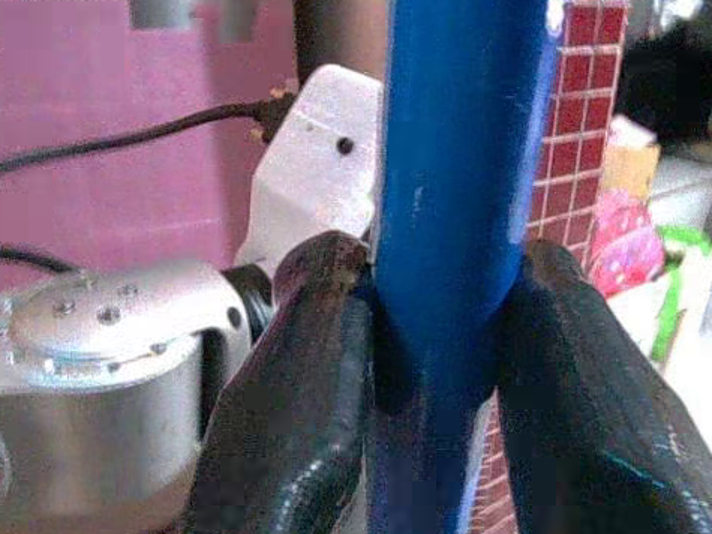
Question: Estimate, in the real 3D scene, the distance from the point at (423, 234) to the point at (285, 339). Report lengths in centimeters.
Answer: 2 centimetres.

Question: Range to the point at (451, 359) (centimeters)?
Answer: 8 centimetres.

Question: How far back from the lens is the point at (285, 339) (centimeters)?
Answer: 7 centimetres.

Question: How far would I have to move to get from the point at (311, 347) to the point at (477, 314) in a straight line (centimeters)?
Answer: 2 centimetres.

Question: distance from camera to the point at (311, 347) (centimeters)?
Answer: 7 centimetres.

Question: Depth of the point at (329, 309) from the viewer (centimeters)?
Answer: 8 centimetres.

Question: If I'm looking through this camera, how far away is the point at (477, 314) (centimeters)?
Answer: 8 centimetres.

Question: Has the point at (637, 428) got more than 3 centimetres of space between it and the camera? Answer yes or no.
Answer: Yes.

